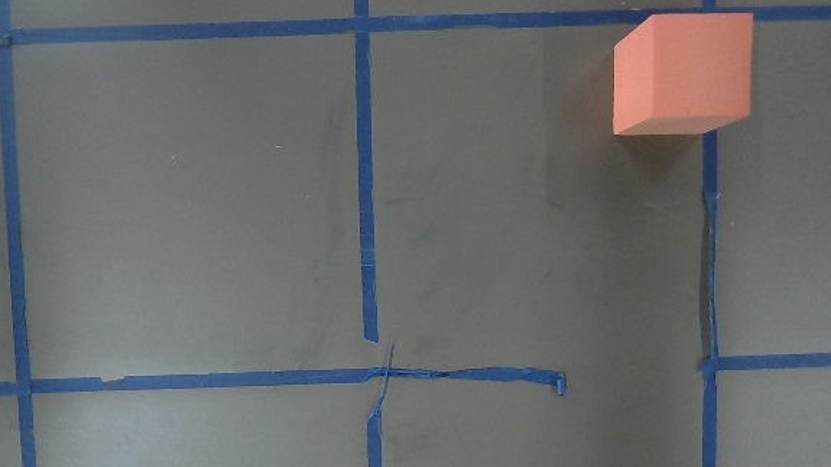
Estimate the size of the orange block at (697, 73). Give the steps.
Real size ≈ 8.2 cm
Opposite edges: (614, 73), (750, 73)
Apparent size = 750 − 614 = 136 px
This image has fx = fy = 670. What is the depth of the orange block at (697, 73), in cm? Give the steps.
Distance = focal length × real size / apparent size = 670 × 8.2 / 136 = 40.4 cm
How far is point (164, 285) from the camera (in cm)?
46.7
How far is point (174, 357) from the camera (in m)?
0.47
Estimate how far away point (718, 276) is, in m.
0.47
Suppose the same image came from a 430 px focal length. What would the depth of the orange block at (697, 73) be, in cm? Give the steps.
Distance = focal length × real size / apparent size = 430 × 8.2 / 136 = 25.9 cm
